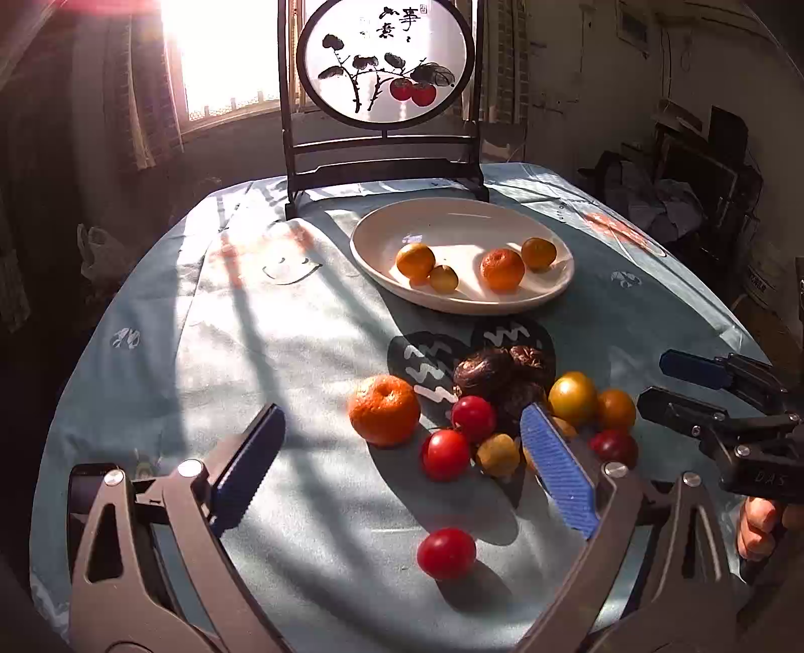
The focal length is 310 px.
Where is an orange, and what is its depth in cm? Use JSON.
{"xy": [383, 411], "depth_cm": 17.5}
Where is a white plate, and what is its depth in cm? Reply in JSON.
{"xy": [459, 230], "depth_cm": 40.9}
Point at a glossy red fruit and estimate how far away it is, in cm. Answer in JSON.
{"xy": [473, 416], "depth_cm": 18.4}
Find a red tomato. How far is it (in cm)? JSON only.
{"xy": [445, 556], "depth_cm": 11.7}
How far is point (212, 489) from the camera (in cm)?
6.2
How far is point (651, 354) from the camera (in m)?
0.24
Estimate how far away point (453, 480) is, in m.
0.17
